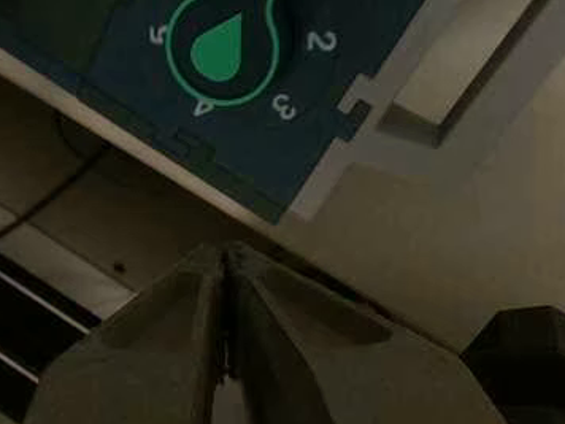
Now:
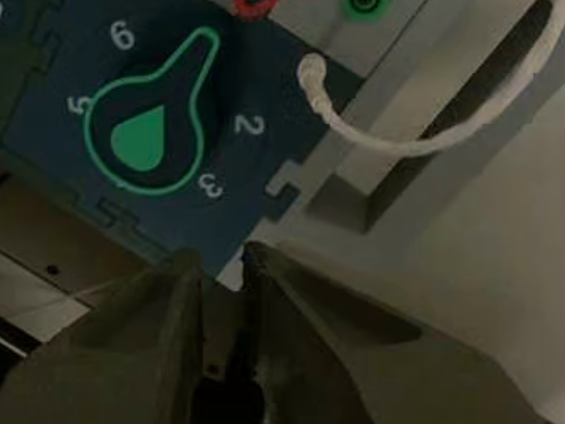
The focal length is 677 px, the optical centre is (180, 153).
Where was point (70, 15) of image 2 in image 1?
out of view
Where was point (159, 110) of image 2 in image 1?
[237, 18]
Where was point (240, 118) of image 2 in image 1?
[312, 35]
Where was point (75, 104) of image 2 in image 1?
[155, 34]
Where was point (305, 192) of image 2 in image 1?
[375, 110]
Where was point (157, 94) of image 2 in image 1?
[235, 3]
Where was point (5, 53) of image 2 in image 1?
out of view
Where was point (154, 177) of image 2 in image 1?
[231, 87]
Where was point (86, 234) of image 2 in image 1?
[153, 236]
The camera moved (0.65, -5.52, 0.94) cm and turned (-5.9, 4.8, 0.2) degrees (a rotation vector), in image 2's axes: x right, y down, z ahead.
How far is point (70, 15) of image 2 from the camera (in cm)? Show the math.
In image 1: out of view, so can't triangulate
Depth ≈ 23.1 cm
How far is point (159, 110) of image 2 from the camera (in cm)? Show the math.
In image 1: (237, 18)
Lens distortion: small
With the camera's turn undone = (237, 18) rotated by (5.9, -4.8, -0.2) degrees = (180, -56)
Disparity in y = -56 - 110 = -166 px
Pixels from centre = -56 - 153 = -209 px
Depth = (focal length * move down - pixels from centre * move ahead) / disparity = (677 * (-5.52) - (-209) * 0.94) / (-166) = (-3737.04 - (-196.46)) / (-166) = -3540.58 / (-166) = 21.3 cm
